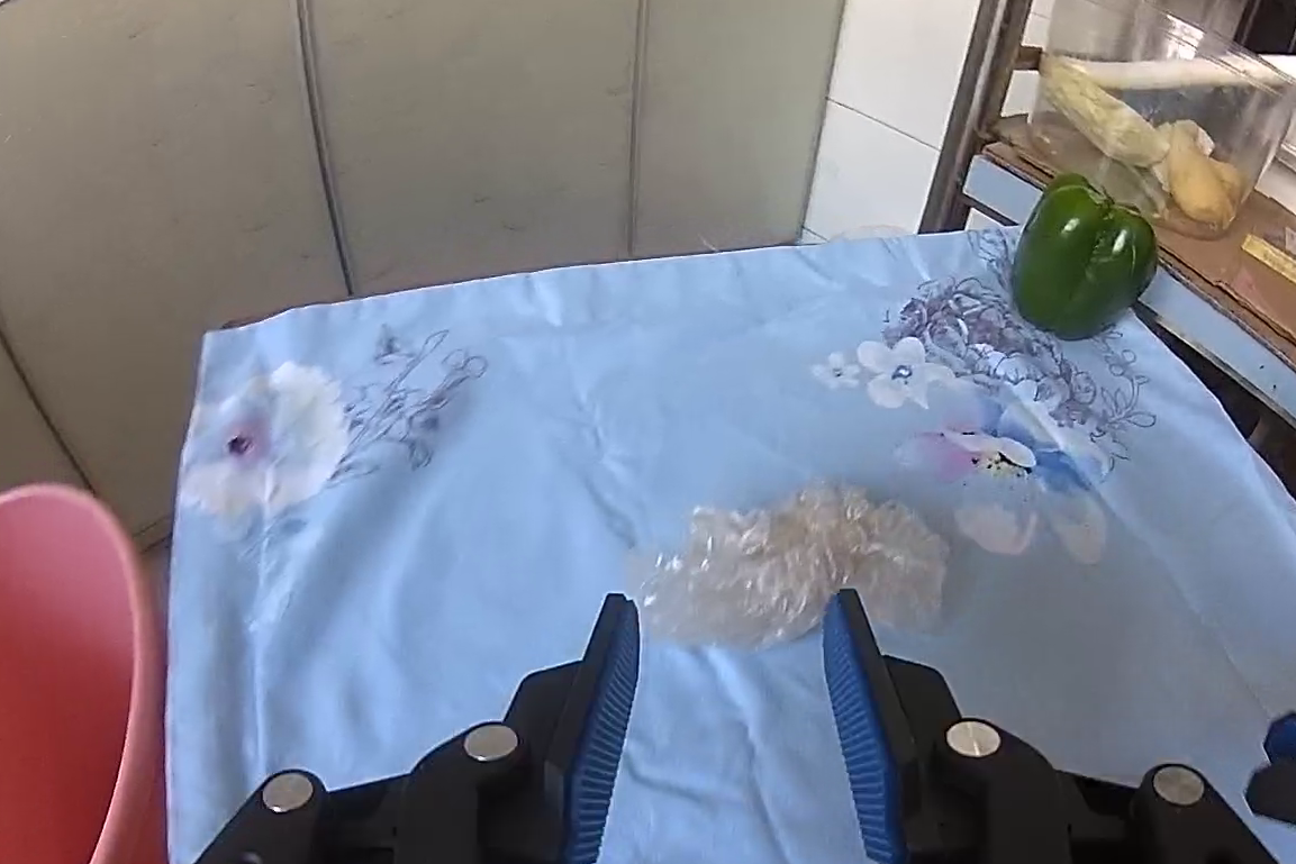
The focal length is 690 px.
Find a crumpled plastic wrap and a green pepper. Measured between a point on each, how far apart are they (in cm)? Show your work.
Crumpled plastic wrap: at (798, 563), depth ≈ 19.7 cm
Green pepper: at (1082, 266), depth ≈ 32.2 cm
Difference across the image ≈ 20.6 cm
Depth difference = 32.2 - 19.7 = 12.5 cm
Total distance = √(difference across the image² + depth difference²) = √(20.6² + 12.5²) = 24.1 cm
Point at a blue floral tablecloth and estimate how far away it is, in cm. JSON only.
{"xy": [425, 554], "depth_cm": 22.1}
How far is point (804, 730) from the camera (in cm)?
19.7
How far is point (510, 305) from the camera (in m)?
0.305
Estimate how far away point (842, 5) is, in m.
0.906
